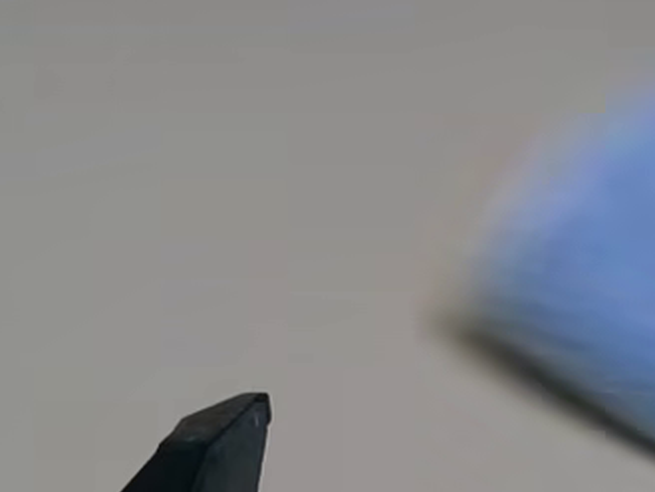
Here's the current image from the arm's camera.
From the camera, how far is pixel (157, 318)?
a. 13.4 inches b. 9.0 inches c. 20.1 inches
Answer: b.
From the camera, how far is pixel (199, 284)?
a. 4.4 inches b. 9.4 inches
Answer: b.
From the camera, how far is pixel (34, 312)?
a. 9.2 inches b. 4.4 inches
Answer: a.
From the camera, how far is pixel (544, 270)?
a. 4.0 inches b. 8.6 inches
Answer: b.
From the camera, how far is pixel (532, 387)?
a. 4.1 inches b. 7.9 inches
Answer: b.
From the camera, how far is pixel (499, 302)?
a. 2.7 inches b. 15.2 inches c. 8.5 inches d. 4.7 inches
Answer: c.
